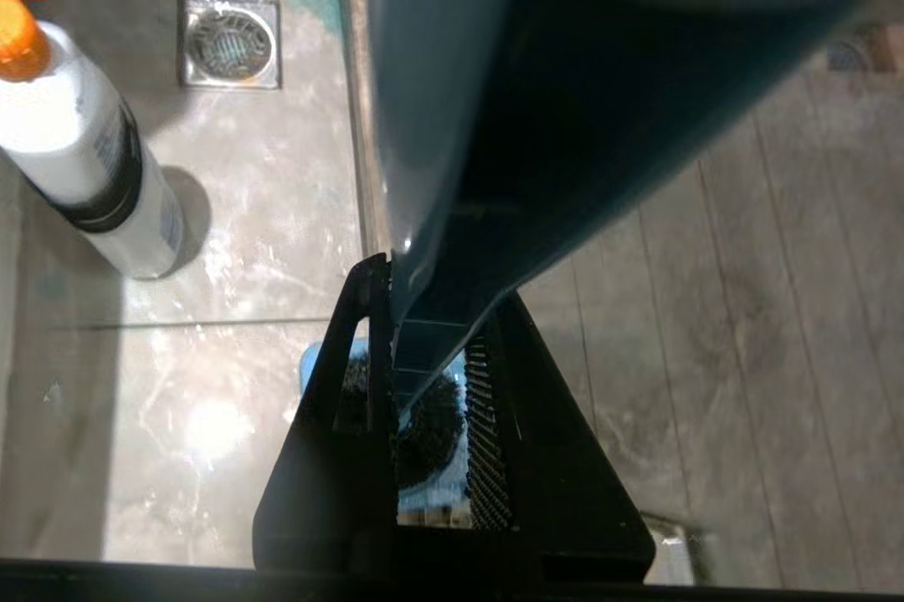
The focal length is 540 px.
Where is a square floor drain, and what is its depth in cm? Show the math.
Pixel: (228, 30)
Opposite edges: (179, 44), (279, 44)
Size in pixels = 279 - 179 = 100 px
Real size ≈ 9.2 cm
Distance = focal length × real size / size in pixels = 540 × 9.2 / 100 = 49.7 cm
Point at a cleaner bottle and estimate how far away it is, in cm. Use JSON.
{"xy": [57, 118], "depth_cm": 24.7}
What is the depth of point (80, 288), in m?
0.441
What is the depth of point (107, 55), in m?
0.483
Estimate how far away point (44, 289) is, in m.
0.436
